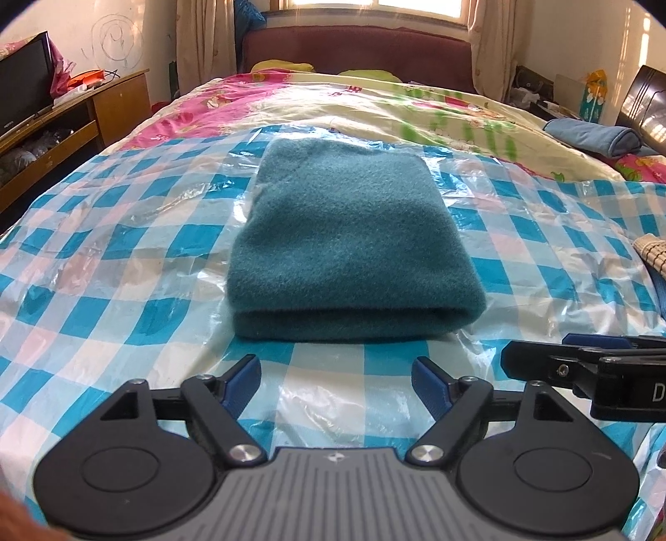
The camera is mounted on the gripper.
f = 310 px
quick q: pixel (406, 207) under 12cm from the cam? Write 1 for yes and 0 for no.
0

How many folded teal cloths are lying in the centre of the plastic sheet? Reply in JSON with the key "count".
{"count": 1}

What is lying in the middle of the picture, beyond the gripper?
It is a folded teal cloth.

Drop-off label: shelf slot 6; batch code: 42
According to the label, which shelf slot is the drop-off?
Shelf slot 6

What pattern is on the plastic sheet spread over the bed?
Blue and white checks

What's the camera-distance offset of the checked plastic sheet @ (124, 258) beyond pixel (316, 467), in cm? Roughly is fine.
About 24cm

